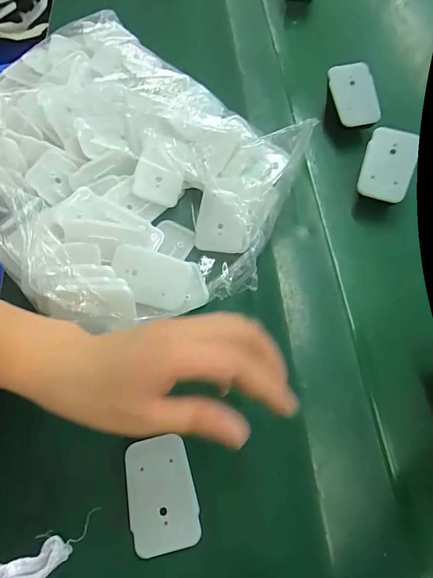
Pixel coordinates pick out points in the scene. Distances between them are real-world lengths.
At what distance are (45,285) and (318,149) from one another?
0.292 m

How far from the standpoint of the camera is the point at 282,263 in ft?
1.087

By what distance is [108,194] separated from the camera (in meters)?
0.343

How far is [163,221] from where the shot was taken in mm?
361

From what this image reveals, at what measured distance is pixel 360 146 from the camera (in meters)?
0.380

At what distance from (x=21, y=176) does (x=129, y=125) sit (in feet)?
0.360

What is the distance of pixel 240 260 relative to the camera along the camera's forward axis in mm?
338

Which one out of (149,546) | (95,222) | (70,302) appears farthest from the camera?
(95,222)

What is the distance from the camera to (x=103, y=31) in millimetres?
404

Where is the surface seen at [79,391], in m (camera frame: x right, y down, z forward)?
(-0.072, 0.054, 0.204)

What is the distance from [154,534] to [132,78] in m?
0.394

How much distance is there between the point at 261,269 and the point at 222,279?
3.4 centimetres

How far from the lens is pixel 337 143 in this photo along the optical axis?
39.0 cm

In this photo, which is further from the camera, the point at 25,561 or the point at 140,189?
the point at 140,189

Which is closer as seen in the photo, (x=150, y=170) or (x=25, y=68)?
(x=150, y=170)

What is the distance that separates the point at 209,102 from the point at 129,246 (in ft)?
0.556

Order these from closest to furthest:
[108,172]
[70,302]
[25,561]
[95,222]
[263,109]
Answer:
[25,561], [70,302], [95,222], [108,172], [263,109]

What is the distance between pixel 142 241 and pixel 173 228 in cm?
4.6

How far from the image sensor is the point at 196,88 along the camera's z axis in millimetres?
383

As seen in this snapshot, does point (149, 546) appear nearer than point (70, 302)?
Yes

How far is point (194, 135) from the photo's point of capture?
34.0 cm

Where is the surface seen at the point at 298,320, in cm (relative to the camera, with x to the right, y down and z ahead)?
(6.7, 2.6, 31.1)

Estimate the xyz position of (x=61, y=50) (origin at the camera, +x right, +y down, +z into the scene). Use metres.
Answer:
(-0.159, -0.245, 0.395)
